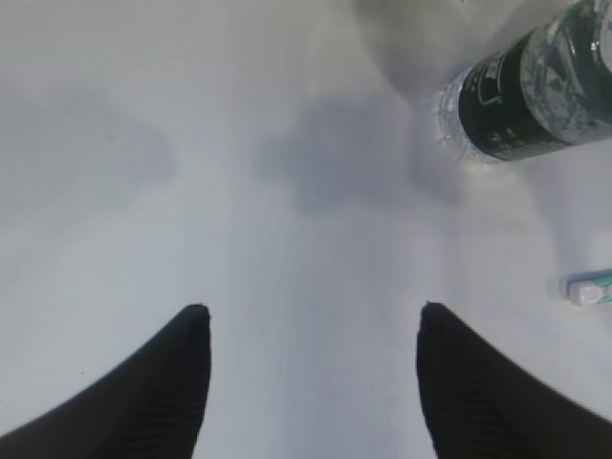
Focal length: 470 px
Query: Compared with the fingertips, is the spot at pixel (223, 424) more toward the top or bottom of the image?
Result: The spot at pixel (223, 424) is nearer the bottom of the image than the fingertips.
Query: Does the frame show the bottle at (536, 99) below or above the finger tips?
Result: The bottle at (536, 99) appears above the finger tips in the frame.
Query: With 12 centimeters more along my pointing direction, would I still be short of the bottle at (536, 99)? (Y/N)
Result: N
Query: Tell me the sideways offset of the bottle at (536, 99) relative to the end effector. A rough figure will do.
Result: Looks like 9 centimeters to the right.
